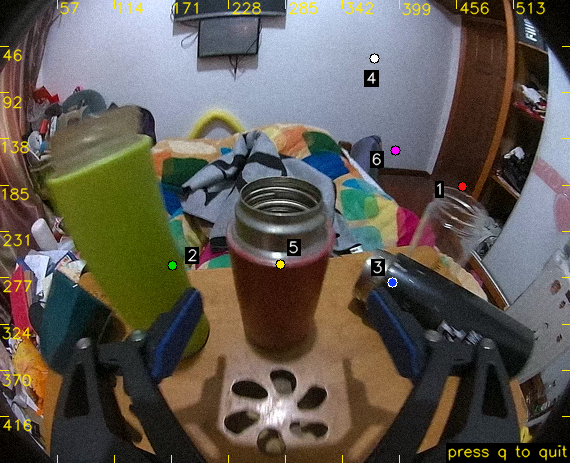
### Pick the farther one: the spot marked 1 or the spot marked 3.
The spot marked 1

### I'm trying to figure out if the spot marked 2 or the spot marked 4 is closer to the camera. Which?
The spot marked 2

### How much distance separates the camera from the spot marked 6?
183.8 cm

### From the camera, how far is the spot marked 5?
9.8 cm

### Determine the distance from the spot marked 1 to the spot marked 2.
238.8 cm

